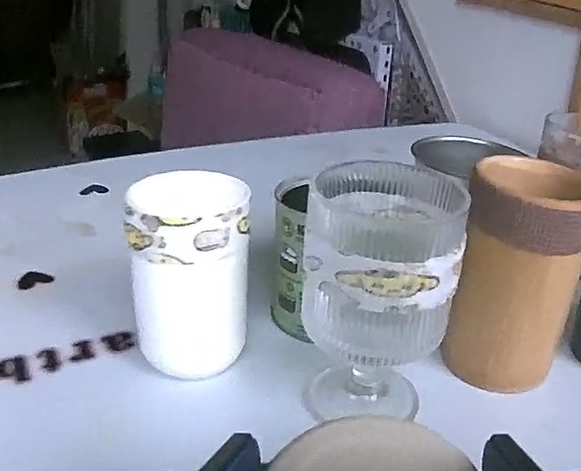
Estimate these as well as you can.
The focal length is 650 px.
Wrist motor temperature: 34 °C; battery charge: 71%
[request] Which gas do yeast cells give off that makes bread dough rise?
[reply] Yeast cells give off carbon dioxide, which makes the dough rise.
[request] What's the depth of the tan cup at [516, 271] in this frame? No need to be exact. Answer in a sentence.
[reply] I'd say 12in.
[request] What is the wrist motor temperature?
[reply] The wrist motor temperature is 34 °C.
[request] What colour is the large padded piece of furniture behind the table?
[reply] It is a dusty purple-pink colour.
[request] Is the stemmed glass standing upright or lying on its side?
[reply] The stemmed glass is standing upright.
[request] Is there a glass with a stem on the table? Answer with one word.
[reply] Yes
